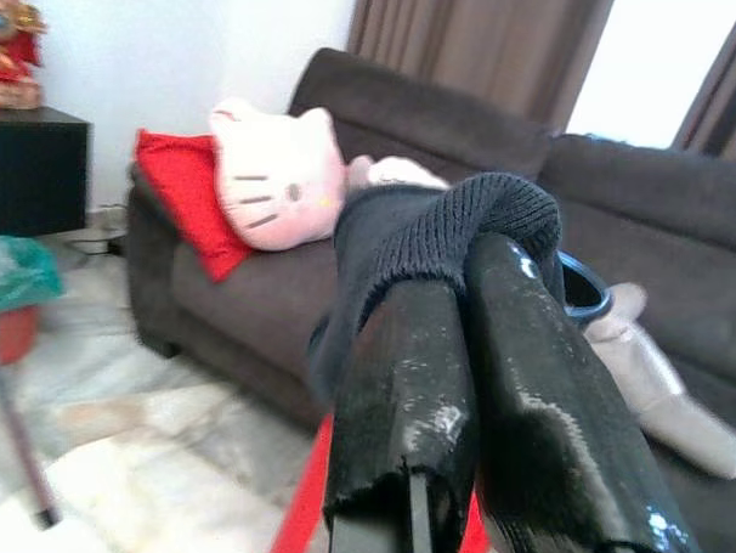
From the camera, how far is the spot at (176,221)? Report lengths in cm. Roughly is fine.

Roughly 107 cm.

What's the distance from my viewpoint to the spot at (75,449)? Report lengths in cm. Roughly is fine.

About 103 cm from the camera.

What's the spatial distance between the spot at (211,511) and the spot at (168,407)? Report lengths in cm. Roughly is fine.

31 cm or so.

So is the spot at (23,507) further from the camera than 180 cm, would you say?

no

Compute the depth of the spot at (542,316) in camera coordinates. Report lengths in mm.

Depth: 64 mm.

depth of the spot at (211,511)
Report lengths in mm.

The camera is 985 mm from the spot at (211,511).

